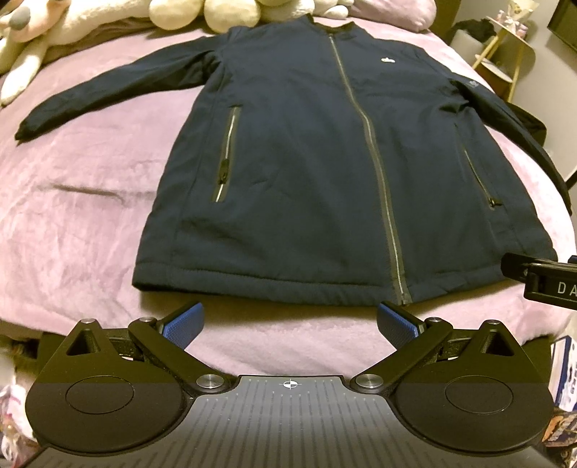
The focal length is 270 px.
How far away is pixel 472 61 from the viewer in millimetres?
1511

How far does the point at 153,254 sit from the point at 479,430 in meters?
0.240

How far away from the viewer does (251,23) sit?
53.6cm

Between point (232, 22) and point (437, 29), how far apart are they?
117.62 inches

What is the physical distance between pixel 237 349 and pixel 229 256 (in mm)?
82

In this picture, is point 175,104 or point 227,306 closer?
point 227,306

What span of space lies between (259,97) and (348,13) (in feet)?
2.408

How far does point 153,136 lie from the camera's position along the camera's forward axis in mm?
326

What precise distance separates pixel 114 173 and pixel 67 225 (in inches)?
3.62

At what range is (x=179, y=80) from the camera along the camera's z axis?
15.31 inches

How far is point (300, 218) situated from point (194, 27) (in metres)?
0.739

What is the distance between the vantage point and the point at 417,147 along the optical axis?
31.6 cm

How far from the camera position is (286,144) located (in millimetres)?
287

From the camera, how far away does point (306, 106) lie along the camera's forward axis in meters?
0.338

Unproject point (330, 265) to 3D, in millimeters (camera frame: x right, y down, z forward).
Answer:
(36, 23, 240)

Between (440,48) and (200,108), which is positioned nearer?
(200,108)

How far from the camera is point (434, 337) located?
0.078 m

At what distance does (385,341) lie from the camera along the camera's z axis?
233mm

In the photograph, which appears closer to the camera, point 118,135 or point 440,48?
point 118,135

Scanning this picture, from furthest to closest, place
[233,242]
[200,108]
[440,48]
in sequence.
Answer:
[440,48], [200,108], [233,242]

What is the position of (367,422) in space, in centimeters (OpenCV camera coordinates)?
(1.7, 4.0, 4.8)

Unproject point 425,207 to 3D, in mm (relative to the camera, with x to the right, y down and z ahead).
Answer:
(153, -36, 276)

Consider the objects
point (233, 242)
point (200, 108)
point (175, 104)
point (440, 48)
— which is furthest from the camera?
point (440, 48)
